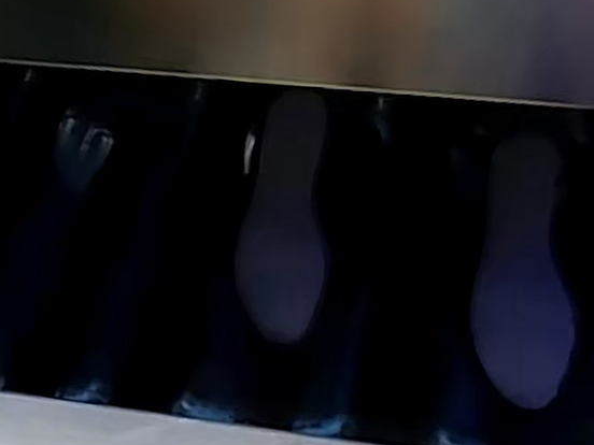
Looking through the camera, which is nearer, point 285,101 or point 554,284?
point 554,284

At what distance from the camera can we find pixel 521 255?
0.671m

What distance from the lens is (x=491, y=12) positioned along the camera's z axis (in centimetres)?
71.0

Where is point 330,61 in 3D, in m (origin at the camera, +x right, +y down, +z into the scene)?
(0.031, -0.149, 0.772)

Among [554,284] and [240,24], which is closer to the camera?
[554,284]

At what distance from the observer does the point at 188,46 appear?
778 mm

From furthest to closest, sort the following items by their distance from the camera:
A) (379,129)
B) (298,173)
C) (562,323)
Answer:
(379,129)
(298,173)
(562,323)

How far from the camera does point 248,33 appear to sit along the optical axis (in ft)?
2.541

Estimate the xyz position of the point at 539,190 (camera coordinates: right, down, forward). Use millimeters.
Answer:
(197, -26, 689)

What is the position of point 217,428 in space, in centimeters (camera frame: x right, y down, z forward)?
(-5.5, 14.3, 57.3)

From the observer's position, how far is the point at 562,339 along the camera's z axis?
0.650 meters

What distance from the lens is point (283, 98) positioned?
0.736m

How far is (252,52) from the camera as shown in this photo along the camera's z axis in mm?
780

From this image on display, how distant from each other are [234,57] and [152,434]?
0.372 metres

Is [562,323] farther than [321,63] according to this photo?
No

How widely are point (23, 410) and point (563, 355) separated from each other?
0.405m

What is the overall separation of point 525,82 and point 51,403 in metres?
0.462

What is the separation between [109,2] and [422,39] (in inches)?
11.28

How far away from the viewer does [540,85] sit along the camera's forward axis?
27.87 inches

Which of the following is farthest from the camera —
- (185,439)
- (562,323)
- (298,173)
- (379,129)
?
(379,129)

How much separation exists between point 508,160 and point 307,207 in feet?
0.559

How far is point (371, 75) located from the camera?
0.766 m

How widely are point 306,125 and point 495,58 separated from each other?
0.557 feet
